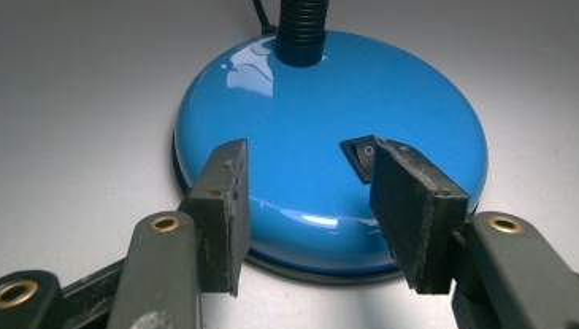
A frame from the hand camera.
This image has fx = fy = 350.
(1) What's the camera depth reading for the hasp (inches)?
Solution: Not in view
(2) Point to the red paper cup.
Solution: Not in the image
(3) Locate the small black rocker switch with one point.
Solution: (364,158)
